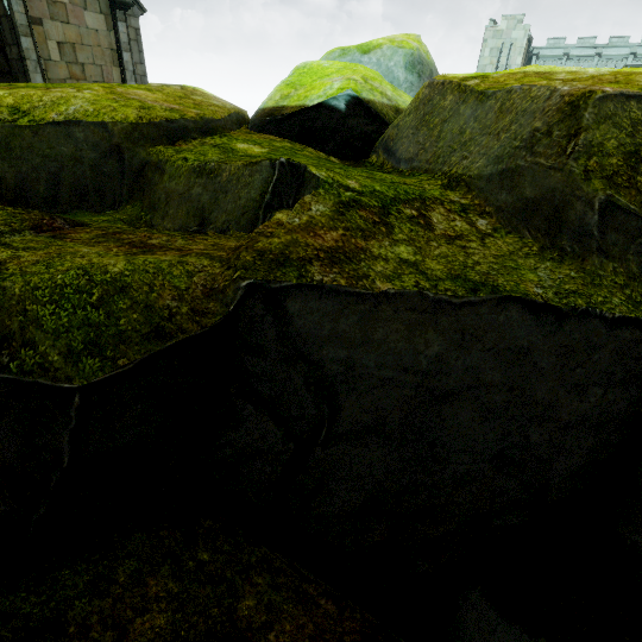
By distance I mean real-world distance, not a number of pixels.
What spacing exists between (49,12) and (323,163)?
1652cm

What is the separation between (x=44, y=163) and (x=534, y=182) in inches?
107

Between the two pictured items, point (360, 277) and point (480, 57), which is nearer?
point (360, 277)

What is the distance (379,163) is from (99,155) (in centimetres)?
198

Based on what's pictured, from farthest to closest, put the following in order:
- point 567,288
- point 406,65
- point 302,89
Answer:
point 406,65
point 302,89
point 567,288

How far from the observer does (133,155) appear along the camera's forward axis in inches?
95.6

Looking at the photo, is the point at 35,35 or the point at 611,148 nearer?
the point at 611,148

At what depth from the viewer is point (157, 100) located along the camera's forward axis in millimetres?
2929

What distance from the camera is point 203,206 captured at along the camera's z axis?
211 cm

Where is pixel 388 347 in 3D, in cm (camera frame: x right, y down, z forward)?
(24, 10, 139)

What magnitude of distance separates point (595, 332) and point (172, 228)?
2126 millimetres

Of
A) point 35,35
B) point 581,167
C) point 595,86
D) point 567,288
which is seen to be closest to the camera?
point 567,288

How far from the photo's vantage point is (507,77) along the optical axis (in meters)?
2.24

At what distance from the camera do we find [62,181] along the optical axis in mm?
2317

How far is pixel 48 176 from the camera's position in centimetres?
228

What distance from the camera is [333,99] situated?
10.6 feet

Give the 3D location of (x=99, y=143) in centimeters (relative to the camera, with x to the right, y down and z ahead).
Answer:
(-140, -112, 234)

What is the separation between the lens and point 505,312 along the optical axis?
1367 millimetres

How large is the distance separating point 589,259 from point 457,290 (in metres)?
0.58

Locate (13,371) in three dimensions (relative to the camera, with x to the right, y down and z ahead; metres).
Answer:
(-0.84, 0.14, 1.02)

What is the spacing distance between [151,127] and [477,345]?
2.46 meters

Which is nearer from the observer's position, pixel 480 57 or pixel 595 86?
pixel 595 86

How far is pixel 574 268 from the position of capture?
1.49m
